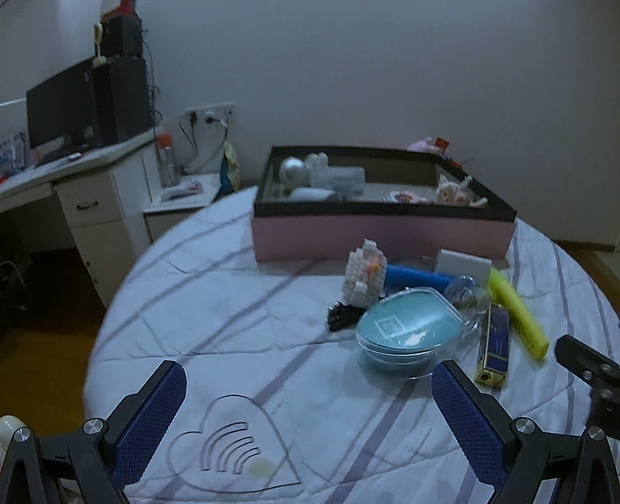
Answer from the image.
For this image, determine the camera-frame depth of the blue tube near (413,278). approximately 9.2 in
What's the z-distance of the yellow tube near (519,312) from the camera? approximately 7.5 in
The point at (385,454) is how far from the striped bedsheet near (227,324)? approximately 5.4 in
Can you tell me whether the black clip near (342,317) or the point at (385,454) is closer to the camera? the point at (385,454)
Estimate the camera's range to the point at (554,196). approximately 60.2 in
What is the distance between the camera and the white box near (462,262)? approximately 9.1 in
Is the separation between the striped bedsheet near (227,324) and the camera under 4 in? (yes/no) no
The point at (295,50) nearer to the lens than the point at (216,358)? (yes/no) no
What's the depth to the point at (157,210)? approximately 41.9 in
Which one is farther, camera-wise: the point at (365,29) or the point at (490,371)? the point at (365,29)
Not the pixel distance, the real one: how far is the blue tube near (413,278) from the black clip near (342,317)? approximately 2.9 in
